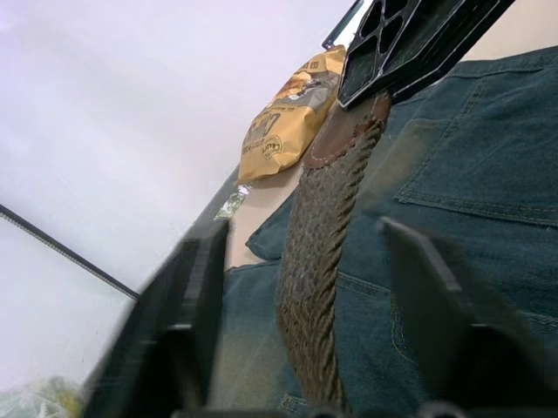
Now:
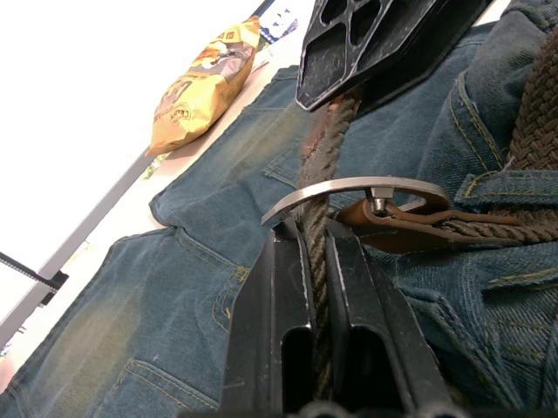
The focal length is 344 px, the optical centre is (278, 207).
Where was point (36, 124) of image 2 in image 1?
[139, 161]
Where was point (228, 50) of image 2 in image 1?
[314, 79]
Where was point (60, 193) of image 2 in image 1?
[160, 223]
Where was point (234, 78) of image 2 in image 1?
[321, 108]
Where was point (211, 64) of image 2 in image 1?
[297, 94]
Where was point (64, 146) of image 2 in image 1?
[162, 179]
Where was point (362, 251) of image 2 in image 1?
on the gripper
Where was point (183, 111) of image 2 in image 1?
[274, 145]
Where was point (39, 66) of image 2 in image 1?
[141, 109]
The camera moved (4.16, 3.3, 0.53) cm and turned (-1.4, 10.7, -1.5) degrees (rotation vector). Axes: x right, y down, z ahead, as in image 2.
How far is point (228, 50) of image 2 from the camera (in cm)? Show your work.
Same point in image 1: (314, 79)
Lens distortion: small
Without the rotation = (314, 79) rotated by (1.4, -10.7, 1.5) degrees = (253, 70)
Shift in x = 253 - 228 = 25 px
Pixels from centre = 253 - 278 = -25 px
Depth = (focal length * move right - pixels from centre * move ahead) / shift = (344 * 4.16 - (-25) * 0.53) / 25 = (1431.04 - (-13.25)) / 25 = 1444.29 / 25 = 57.8 cm
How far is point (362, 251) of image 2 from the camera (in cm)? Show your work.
Same point in image 1: it moves with the camera, so can't triangulate
Depth by eye ≈ 7.5 cm
